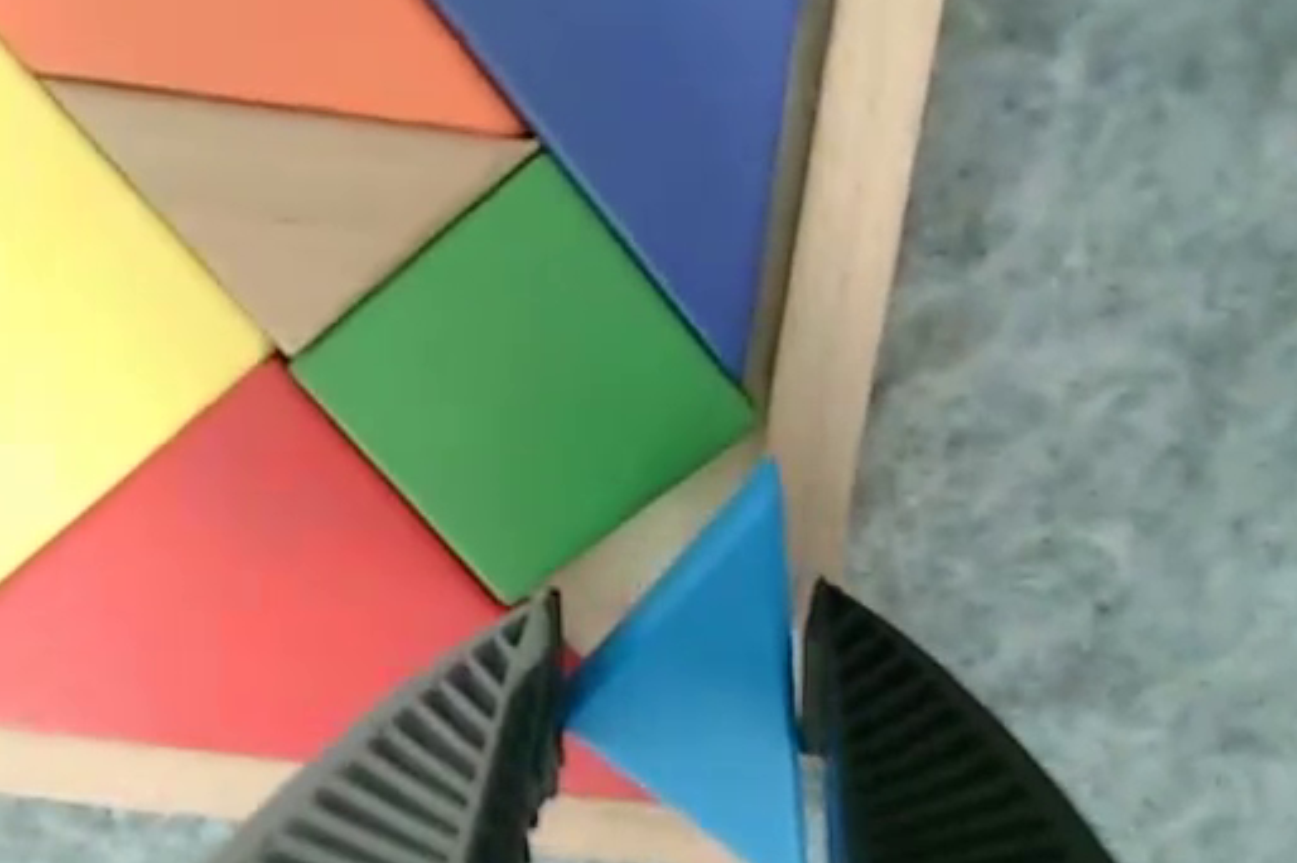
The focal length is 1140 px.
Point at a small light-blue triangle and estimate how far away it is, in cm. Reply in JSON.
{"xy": [705, 659], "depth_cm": 11.4}
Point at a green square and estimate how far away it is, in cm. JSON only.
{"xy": [526, 387], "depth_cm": 12.0}
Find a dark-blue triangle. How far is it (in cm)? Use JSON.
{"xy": [627, 54], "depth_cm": 10.7}
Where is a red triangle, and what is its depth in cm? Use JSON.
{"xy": [225, 561], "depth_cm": 12.9}
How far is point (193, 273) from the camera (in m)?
0.117
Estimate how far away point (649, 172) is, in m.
0.111
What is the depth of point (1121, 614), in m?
0.139
